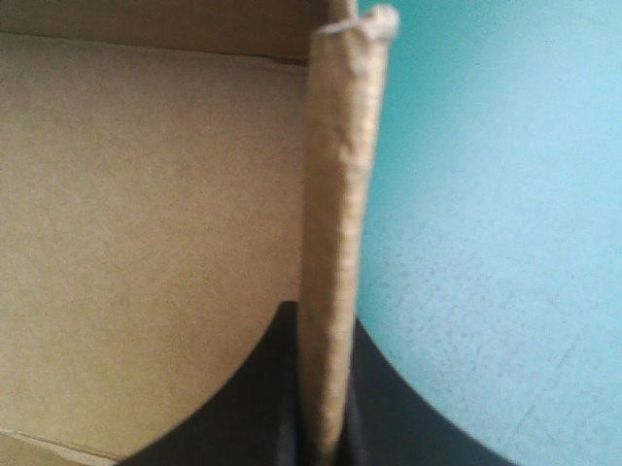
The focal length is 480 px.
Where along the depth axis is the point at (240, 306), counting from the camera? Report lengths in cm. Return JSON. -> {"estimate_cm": 18.2}
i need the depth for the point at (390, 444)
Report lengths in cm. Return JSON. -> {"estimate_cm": 6.4}
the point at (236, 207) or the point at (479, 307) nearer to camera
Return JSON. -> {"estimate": "point at (236, 207)"}
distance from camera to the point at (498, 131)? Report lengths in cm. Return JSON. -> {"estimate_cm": 35.3}
